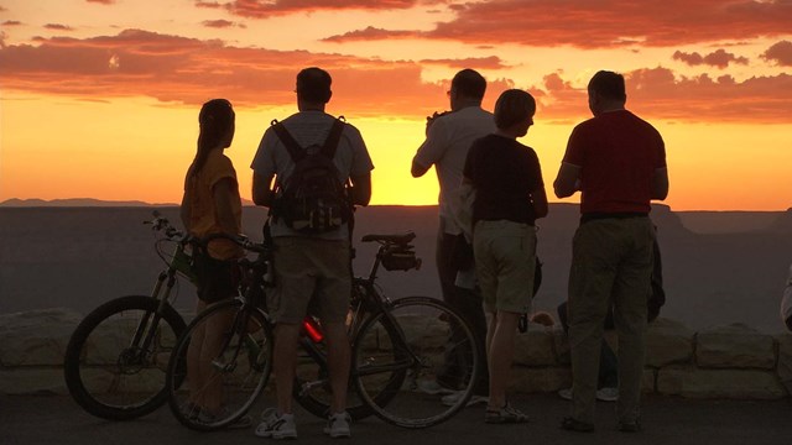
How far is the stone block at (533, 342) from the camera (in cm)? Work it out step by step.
Edge pixels: (513, 357), (557, 357)
Physical span ≈ 28.6 cm
Span in pixels = 557 − 513 = 44 px
Focal length ≈ 1370 px
Depth = focal length × physical span ÷ span in pixels = 1370 × 28.6 ÷ 44 = 890.5 cm
